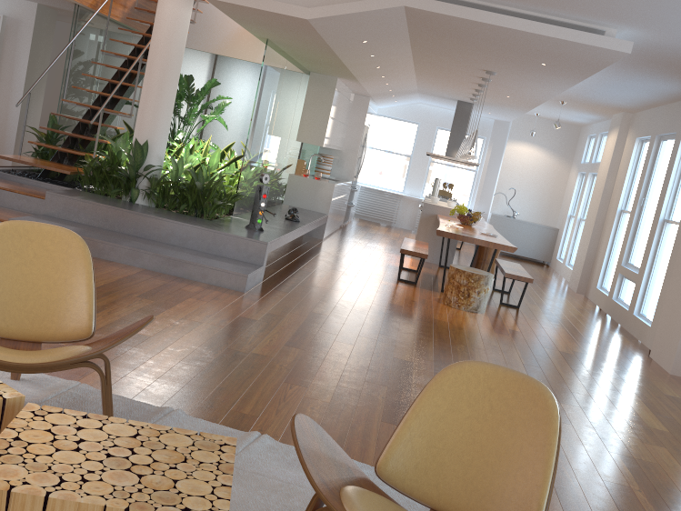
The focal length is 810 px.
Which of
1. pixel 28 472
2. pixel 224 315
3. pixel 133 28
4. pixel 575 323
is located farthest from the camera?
pixel 133 28

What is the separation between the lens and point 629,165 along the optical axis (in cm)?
1099

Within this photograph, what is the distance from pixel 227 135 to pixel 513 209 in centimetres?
608

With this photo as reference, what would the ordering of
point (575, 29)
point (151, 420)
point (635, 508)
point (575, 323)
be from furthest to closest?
point (575, 323), point (575, 29), point (635, 508), point (151, 420)

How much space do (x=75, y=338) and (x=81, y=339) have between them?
2cm

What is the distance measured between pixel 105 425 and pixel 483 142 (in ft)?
48.7

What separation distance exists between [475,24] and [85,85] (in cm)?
557

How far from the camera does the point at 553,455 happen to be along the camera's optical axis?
8.12ft

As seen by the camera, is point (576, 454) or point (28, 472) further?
point (576, 454)

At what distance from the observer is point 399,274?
922cm

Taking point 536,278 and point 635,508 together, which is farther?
point 536,278

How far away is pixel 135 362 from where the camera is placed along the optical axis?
4.28m

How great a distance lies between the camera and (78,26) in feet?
31.3

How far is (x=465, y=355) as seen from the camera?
6.17m

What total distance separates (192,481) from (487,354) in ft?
15.6

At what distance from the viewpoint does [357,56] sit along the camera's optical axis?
8.82 m

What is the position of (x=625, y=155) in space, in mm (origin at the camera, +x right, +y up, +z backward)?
(4024, 1403, -11301)

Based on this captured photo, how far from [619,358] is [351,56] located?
420cm

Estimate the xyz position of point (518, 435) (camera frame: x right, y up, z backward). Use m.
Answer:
(0.57, -0.58, -2.57)

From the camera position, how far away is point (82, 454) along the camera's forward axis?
1.88 meters

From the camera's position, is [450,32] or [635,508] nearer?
[635,508]

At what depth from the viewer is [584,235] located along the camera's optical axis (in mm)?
12241

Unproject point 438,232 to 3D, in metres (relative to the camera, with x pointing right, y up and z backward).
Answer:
(1.06, 0.25, -8.66)
